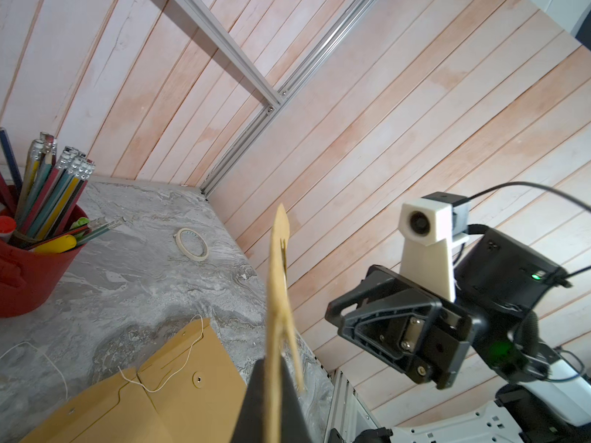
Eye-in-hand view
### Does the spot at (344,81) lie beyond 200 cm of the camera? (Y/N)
N

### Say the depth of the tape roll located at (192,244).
59.7 cm

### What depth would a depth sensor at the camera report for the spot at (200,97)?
58.1 cm

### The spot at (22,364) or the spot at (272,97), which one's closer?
The spot at (22,364)

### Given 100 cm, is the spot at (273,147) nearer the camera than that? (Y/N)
Y

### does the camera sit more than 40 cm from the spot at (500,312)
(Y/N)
N

